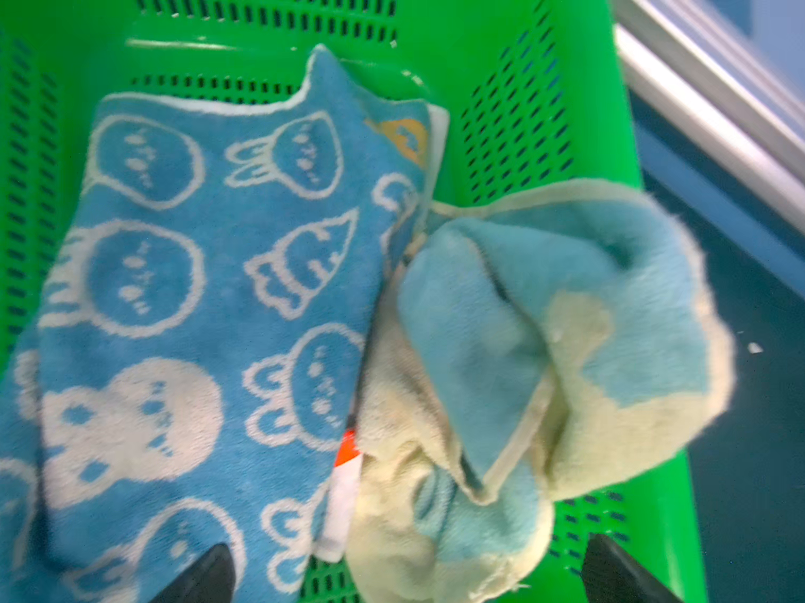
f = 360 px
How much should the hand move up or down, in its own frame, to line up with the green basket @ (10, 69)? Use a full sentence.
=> Measured in the wrist cam image, the green basket's vertical distance from the end effector's aim line is 11.6 centimeters up.
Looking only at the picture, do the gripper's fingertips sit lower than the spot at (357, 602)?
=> No.
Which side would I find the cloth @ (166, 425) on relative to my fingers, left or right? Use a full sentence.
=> The lateral correction needed for the cloth @ (166, 425) is to the left.
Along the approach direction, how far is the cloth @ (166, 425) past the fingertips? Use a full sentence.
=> The remaining forward travel before the fingers are even with the cloth @ (166, 425) is 5.4 centimeters.
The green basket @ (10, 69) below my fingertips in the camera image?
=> No.
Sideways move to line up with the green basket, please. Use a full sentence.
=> Lining my fingers up with the green basket takes a sideways move of 16.4 centimeters to the left.
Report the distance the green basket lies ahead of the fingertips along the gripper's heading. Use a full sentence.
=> In the gripper's forward direction, the gap from the tips to the green basket measures 12.2 centimeters.
